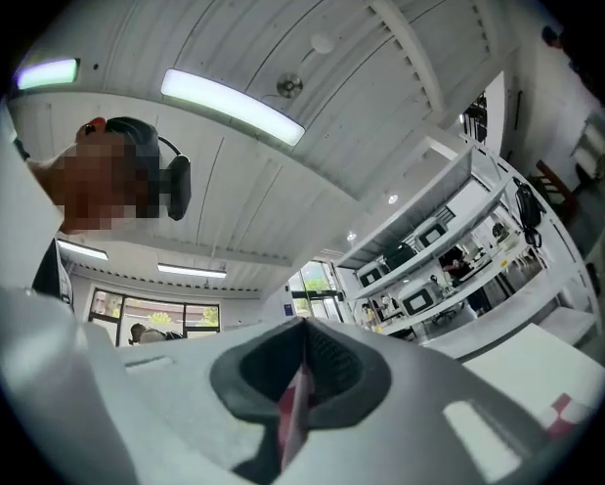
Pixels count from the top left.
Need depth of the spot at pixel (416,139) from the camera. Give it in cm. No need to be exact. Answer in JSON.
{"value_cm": 160}
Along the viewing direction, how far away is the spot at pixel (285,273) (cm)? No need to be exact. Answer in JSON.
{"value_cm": 366}
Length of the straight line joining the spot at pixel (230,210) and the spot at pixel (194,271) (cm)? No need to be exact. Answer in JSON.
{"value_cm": 128}
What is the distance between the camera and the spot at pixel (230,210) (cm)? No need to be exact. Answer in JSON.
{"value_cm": 210}
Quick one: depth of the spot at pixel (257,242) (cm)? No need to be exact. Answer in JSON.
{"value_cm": 281}
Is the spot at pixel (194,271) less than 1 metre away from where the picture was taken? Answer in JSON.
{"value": false}
